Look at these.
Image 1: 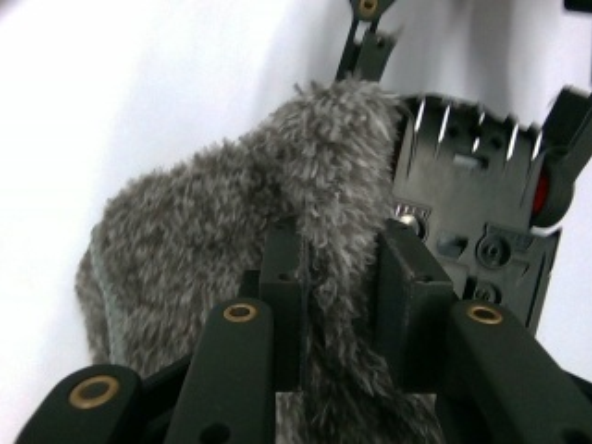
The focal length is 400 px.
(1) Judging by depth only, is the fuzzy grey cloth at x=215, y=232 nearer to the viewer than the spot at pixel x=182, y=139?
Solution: yes
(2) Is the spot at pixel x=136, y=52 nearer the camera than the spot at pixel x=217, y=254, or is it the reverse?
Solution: Closer: the spot at pixel x=217, y=254
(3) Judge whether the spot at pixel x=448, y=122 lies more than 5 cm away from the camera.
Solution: yes
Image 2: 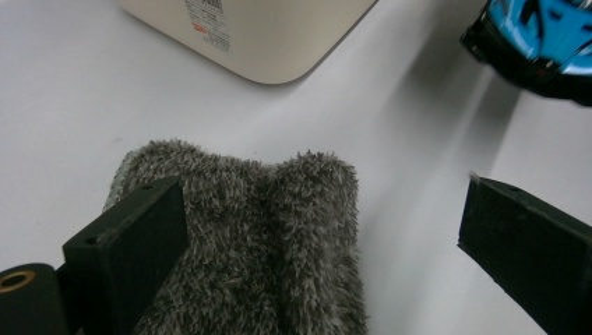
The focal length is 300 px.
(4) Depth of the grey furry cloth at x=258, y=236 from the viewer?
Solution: Estimated at 14.2 cm.
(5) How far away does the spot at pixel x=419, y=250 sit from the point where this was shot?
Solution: Estimated at 15.4 cm.
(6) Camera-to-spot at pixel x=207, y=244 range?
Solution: I'd estimate 13.3 cm.
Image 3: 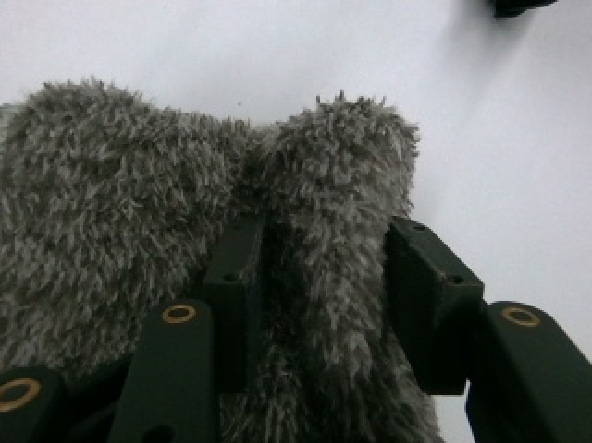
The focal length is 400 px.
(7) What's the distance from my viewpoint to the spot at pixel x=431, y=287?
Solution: Close to 7.0 cm.
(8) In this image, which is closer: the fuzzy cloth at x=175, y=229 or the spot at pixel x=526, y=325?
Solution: The spot at pixel x=526, y=325 is nearer the lens.
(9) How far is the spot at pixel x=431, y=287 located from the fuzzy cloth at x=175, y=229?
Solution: Roughly 5.5 cm.
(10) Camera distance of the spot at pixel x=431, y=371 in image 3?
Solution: Its depth is about 7.1 cm.
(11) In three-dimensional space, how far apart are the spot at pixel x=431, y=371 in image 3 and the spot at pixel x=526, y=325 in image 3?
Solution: ~1.7 cm
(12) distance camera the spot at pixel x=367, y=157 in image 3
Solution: I'd estimate 8.1 cm.
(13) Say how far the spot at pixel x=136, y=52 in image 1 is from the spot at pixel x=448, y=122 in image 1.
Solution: 14.6 cm
